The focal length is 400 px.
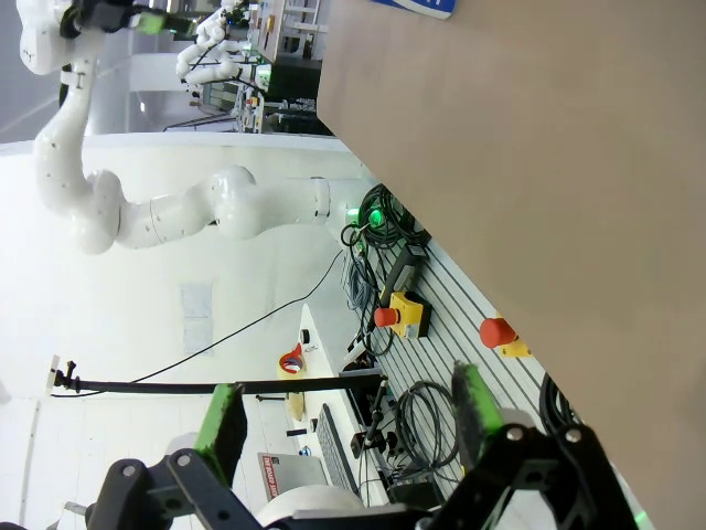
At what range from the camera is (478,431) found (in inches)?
3.94

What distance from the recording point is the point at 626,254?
0.28m

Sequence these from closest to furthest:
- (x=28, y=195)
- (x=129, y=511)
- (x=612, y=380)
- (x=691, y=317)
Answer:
1. (x=129, y=511)
2. (x=691, y=317)
3. (x=612, y=380)
4. (x=28, y=195)

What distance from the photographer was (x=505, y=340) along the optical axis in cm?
46.5

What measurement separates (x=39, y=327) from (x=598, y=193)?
69.06 inches

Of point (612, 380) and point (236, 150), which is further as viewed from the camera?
point (236, 150)

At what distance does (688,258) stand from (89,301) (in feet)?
5.17

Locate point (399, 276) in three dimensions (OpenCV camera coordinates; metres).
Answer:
(0.104, -0.002, 0.806)

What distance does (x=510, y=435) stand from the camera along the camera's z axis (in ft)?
0.30

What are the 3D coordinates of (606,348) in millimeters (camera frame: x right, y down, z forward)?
(231, 64, 306)

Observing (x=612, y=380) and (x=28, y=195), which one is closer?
(x=612, y=380)

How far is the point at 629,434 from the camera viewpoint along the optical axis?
0.27 metres

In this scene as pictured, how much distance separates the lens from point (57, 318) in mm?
1248

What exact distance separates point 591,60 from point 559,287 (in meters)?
0.23

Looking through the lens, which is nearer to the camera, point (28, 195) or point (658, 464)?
point (658, 464)

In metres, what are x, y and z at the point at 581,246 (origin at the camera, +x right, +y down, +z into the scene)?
(0.222, -0.029, 0.338)

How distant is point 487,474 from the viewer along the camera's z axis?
81 mm

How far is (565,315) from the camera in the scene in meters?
0.36

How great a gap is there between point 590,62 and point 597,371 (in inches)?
11.44

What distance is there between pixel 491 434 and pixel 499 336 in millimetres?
396

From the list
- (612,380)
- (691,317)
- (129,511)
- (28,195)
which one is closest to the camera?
(129,511)

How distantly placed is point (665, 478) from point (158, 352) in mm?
1591

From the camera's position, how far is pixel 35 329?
1.25m
